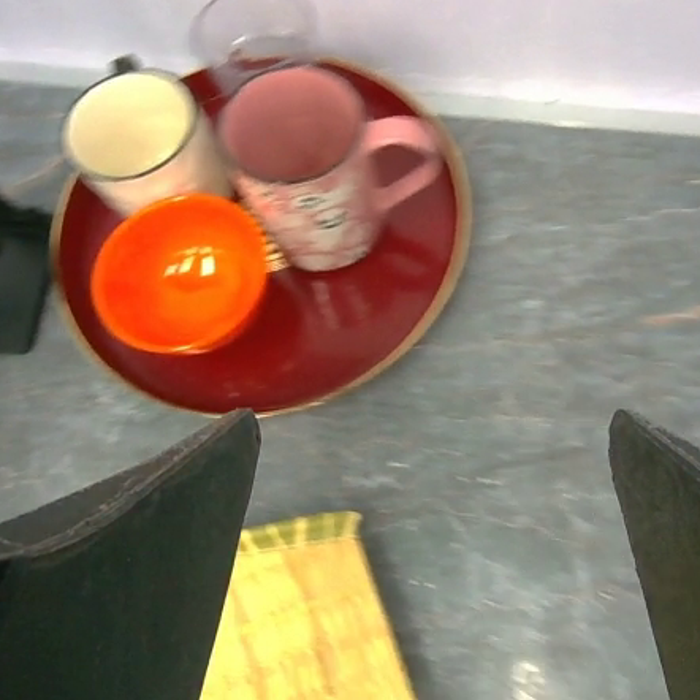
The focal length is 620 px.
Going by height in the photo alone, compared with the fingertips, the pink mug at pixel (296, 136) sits higher.
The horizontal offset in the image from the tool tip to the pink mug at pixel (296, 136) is 3 in left.
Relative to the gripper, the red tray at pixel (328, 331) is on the left.
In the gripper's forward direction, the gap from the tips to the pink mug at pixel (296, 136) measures 10 in.
